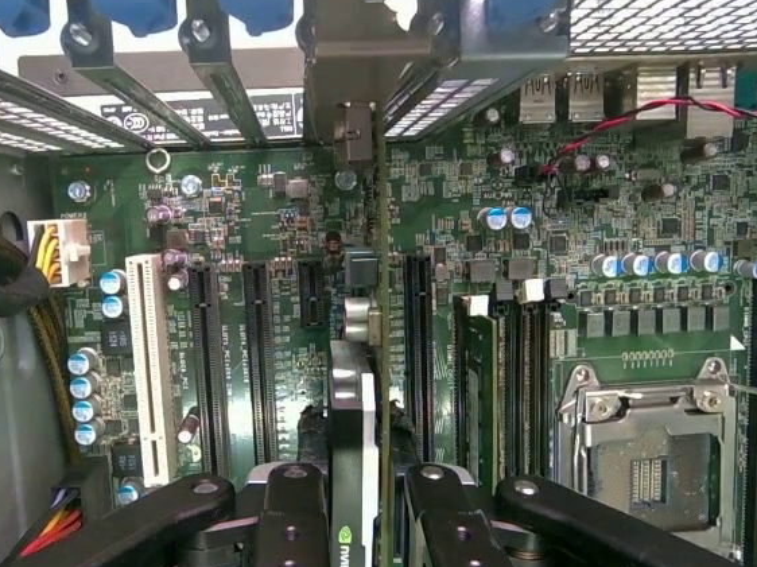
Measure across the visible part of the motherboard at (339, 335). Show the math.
Actual span ≈ 27.4 cm
Opposite edges: (69, 333), (750, 340)
Apparent span = √((750 - 69)² + (340 - 333)²) = 681 px
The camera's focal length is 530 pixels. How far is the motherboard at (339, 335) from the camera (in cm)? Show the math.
Distance from the camera = focal length · actual span / apparent span = 530 · 27.4 / 681 = 21.3 cm
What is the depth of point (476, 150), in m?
0.20
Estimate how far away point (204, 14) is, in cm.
8.9
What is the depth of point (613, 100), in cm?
18.9
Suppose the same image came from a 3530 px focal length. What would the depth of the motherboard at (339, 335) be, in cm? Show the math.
Distance from the camera = focal length · actual span / apparent span = 3530 · 27.4 / 681 = 142.0 cm
